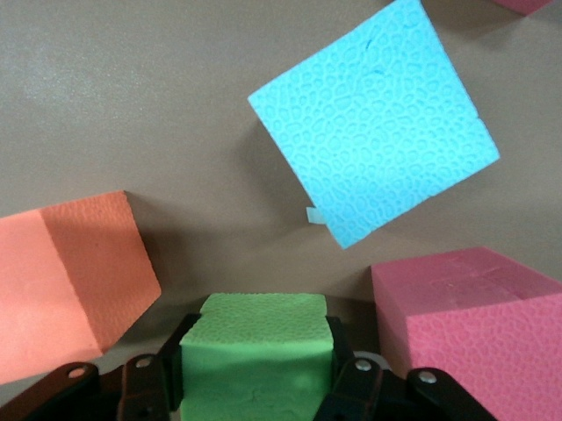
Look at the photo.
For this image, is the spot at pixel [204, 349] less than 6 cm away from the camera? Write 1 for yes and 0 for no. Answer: 0
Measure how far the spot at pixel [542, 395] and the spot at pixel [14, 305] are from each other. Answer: about 19.3 cm
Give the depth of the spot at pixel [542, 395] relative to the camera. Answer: about 12.3 cm
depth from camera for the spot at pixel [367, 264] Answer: about 17.7 cm
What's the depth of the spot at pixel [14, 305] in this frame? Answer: about 12.0 cm
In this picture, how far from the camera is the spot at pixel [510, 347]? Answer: about 12.1 cm
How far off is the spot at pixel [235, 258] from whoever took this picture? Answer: about 17.7 cm
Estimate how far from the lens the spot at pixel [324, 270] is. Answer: about 17.8 cm
